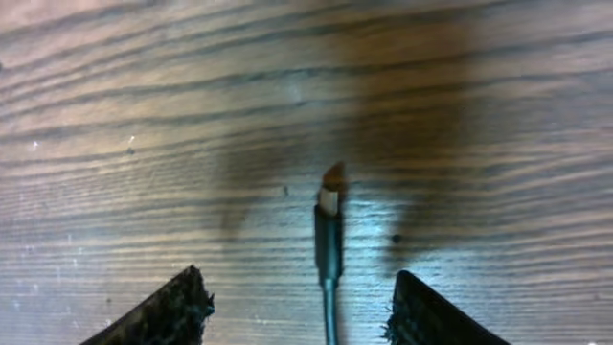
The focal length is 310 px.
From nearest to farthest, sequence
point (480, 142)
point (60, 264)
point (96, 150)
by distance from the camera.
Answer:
point (480, 142) → point (96, 150) → point (60, 264)

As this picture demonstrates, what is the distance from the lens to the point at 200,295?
8.6cm

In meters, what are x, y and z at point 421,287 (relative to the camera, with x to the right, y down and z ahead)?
(0.030, 0.029, 0.079)

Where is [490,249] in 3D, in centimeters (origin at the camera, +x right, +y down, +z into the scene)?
(5.7, 2.4, 9.5)

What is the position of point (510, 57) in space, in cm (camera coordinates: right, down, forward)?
(4.9, -2.7, 7.3)

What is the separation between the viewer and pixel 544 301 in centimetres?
9.9

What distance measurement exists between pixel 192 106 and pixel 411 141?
6.5cm

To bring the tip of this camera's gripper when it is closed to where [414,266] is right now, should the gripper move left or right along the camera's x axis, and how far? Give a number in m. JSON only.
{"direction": "right", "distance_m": 0.037}

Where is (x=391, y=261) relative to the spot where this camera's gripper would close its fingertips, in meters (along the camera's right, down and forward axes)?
(0.029, -0.005, 0.009)

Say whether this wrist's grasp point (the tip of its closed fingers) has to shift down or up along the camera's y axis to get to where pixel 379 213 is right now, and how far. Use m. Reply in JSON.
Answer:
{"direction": "up", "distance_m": 0.022}

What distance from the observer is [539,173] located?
82mm

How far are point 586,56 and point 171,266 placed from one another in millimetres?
145

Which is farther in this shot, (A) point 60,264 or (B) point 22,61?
(A) point 60,264

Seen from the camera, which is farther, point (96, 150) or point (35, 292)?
point (35, 292)

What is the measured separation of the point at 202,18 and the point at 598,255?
5.09 inches

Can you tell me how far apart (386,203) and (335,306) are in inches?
1.87

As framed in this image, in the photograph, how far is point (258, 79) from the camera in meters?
0.086

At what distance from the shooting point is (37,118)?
0.351 ft

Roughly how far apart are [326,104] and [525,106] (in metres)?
0.050

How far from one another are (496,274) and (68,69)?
0.491ft

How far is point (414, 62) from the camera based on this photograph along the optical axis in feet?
0.253

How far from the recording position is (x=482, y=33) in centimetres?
7.2

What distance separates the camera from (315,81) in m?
0.084

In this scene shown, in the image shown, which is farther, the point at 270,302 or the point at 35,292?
the point at 35,292

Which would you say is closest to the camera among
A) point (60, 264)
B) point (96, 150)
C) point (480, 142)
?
point (480, 142)

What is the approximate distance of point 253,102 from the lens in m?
0.090

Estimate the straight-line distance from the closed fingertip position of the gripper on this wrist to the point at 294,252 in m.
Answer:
0.017
